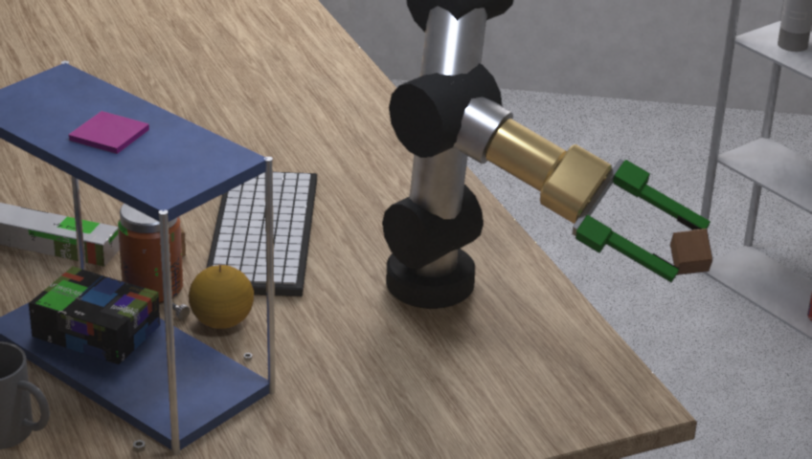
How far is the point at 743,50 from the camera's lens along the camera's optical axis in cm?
424.1

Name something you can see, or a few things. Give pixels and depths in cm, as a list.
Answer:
- keyboard (248, 231): 229.4 cm
- box (95, 315): 202.5 cm

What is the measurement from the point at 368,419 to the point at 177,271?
0.351 metres

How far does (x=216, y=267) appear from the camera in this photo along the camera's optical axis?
6.917 ft

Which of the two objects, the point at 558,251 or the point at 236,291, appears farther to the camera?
the point at 558,251

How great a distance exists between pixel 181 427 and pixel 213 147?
32.7cm

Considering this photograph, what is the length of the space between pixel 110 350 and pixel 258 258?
0.285 metres

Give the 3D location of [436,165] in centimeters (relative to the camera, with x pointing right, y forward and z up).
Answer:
(3.7, 208.0, 7.8)

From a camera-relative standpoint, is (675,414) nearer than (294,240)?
Yes

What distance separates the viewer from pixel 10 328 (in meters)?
2.084

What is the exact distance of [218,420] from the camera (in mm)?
1954

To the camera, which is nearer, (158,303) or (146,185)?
(146,185)

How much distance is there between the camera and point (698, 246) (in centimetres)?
183.9

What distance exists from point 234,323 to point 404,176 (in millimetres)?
461

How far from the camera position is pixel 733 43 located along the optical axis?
338.2 cm

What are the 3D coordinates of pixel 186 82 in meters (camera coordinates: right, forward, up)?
(-0.351, 2.696, 0.234)

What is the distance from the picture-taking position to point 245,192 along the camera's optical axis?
93.56 inches

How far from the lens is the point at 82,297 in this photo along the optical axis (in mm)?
2055
